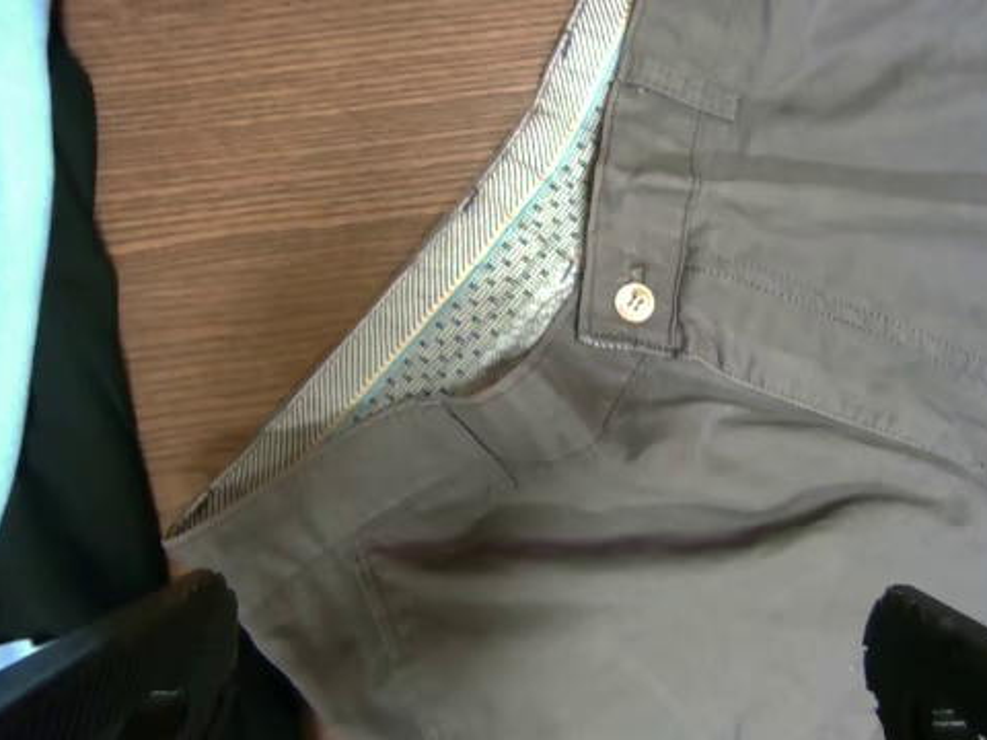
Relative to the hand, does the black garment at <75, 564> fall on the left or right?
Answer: left
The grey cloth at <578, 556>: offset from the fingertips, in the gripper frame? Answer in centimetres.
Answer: 1.0 right, 11.8 down, 14.4 forward
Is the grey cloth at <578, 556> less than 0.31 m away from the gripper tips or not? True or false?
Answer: True.
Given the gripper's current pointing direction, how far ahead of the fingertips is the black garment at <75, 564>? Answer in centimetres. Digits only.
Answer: 11.8
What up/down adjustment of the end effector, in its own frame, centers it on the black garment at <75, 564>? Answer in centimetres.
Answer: 10.0 down
